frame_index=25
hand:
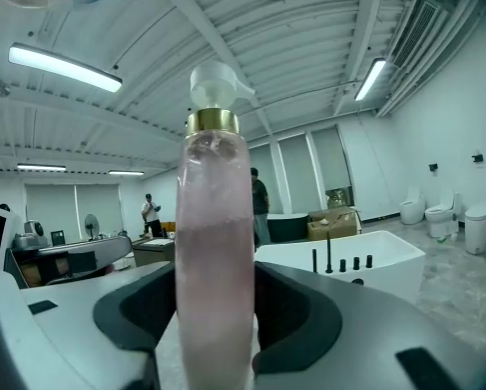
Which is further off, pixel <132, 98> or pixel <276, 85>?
pixel <276, 85>
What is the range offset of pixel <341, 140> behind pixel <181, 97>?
1.49 m
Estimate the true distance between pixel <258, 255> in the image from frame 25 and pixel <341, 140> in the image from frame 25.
3.55 m
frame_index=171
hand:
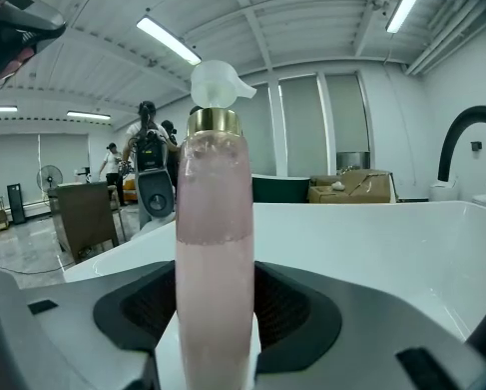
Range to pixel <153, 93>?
2.88 m
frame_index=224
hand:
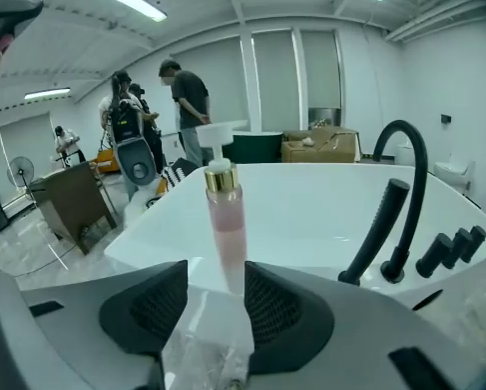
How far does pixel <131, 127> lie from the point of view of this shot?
1.02 m
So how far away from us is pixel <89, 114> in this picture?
2.73 m
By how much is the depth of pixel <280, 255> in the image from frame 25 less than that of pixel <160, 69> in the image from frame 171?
0.54 m
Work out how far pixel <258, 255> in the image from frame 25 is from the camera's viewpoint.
1.59 m
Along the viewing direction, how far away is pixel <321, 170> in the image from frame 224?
0.70 m
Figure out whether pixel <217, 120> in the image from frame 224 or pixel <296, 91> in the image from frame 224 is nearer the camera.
pixel <296, 91> in the image from frame 224
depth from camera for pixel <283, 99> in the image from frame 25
2.25 m
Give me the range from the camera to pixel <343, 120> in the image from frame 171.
2.41 m
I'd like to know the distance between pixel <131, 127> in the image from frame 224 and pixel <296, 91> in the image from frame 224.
2.78 m
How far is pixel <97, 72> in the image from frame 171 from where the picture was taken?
1.47 m
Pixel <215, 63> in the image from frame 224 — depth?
2.37 m
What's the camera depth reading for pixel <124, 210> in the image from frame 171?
2.80 m
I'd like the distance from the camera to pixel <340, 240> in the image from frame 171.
0.35 m
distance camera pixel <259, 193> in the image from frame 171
2.37 m
